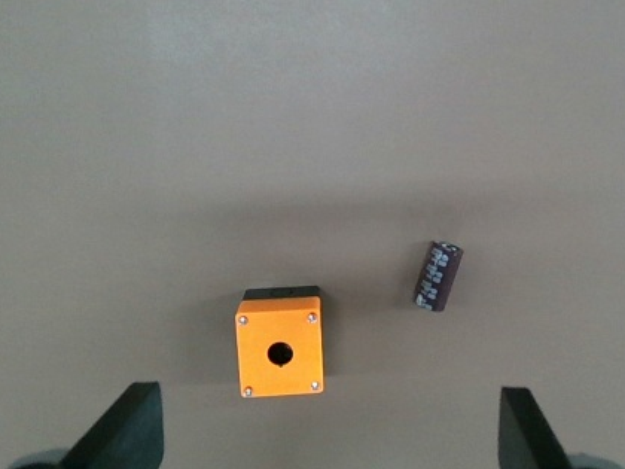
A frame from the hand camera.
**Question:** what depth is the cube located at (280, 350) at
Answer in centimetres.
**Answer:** 52.6cm.

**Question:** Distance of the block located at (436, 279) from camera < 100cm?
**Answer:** Yes.

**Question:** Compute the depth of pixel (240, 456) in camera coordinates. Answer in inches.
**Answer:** 23.7in.

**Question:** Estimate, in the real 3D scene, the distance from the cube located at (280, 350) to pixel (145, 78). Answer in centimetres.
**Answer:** 26.9cm.

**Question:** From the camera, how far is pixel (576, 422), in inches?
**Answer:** 23.2in.

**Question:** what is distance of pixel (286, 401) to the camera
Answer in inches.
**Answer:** 23.1in.

